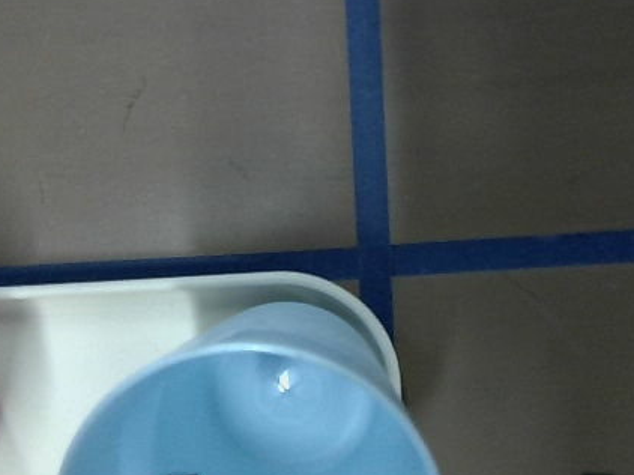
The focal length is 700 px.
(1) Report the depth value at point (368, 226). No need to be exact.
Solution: 21 cm
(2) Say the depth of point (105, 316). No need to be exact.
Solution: 22 cm
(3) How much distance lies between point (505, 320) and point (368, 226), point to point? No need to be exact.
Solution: 5 cm
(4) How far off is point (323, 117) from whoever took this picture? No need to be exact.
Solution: 21 cm
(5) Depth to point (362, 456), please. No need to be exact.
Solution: 20 cm
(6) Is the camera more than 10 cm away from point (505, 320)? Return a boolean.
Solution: true
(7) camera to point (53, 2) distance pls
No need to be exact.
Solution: 21 cm
